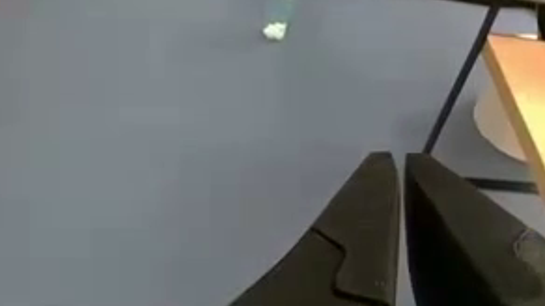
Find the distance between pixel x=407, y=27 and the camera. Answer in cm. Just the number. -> 63.8
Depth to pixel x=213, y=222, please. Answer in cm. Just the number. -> 43.1
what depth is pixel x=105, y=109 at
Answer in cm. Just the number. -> 48.7
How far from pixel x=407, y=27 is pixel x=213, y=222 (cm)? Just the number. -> 33.3
